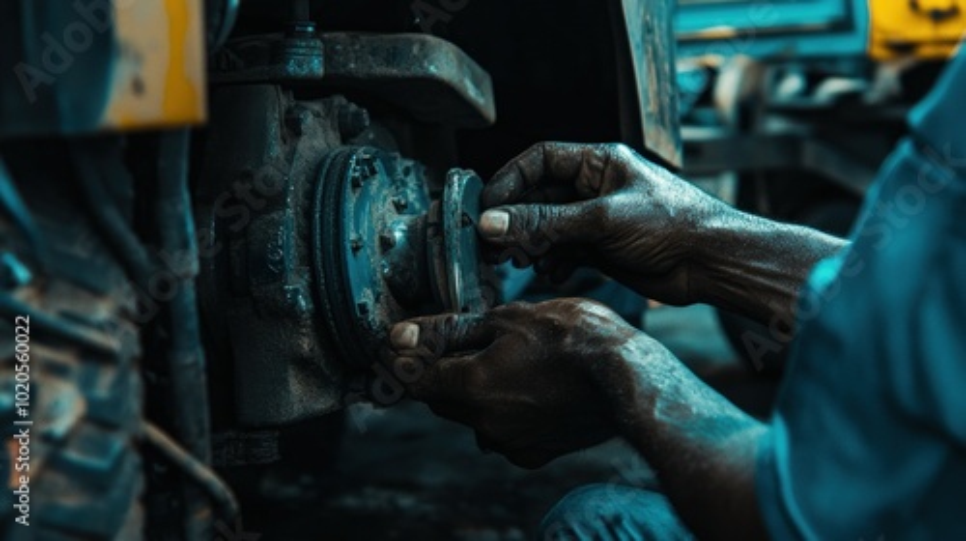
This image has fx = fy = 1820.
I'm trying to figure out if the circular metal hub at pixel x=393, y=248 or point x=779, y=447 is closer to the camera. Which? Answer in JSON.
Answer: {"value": "point x=779, y=447"}
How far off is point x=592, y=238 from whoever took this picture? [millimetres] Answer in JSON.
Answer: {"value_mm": 1432}
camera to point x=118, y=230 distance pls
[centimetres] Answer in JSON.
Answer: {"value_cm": 100.6}
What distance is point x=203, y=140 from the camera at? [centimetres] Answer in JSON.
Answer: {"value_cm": 132.5}
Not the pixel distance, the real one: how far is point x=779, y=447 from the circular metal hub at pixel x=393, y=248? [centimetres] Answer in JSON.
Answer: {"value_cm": 40.6}
